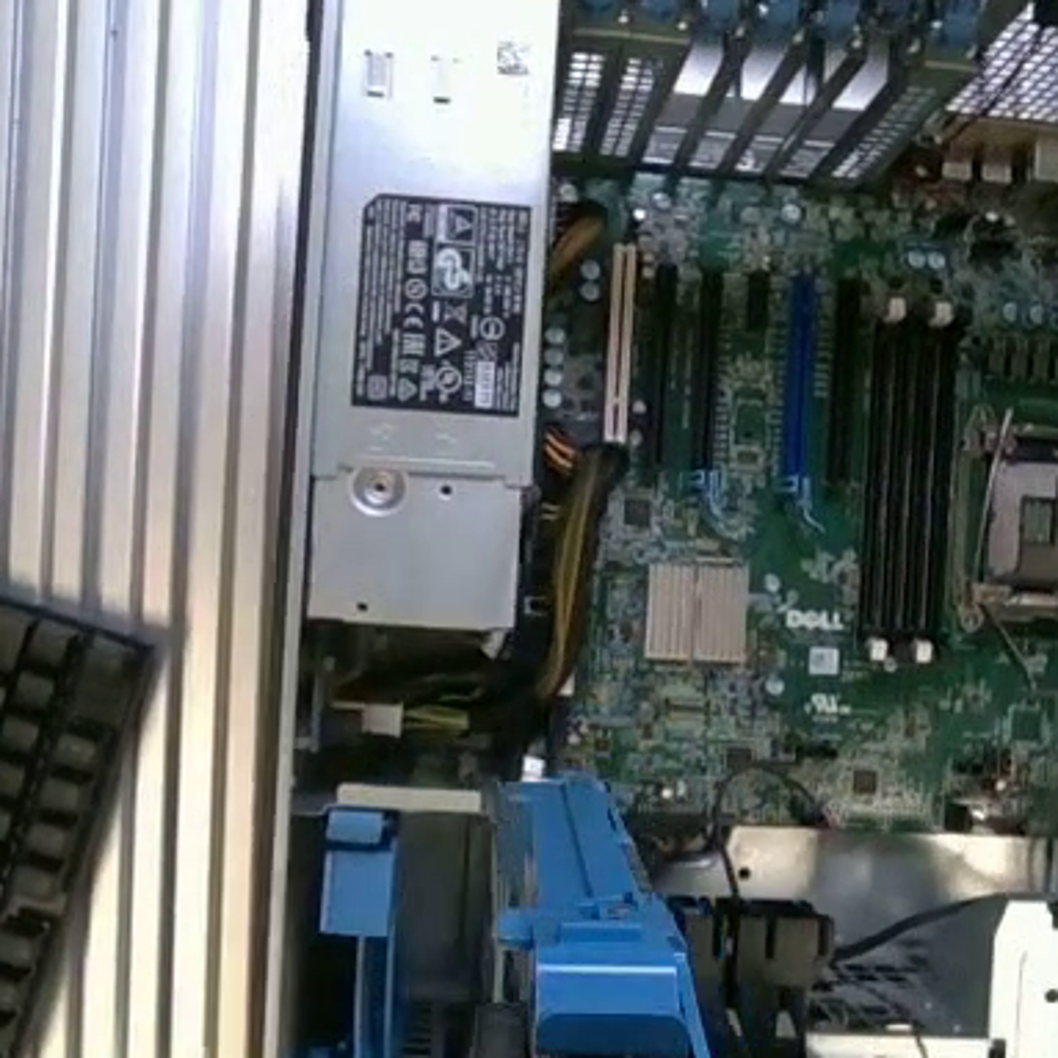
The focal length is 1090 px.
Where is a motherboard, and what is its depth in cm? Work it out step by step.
Pixel: (910, 575)
Endpoints: (888, 191), (888, 830)
Apparent size = 830 − 191 = 639 px
Real size ≈ 28.8 cm
Distance = focal length × real size / apparent size = 1090 × 28.8 / 639 = 49.1 cm
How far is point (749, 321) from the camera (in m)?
0.48
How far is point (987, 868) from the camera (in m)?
0.50
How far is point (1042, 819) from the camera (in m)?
0.50
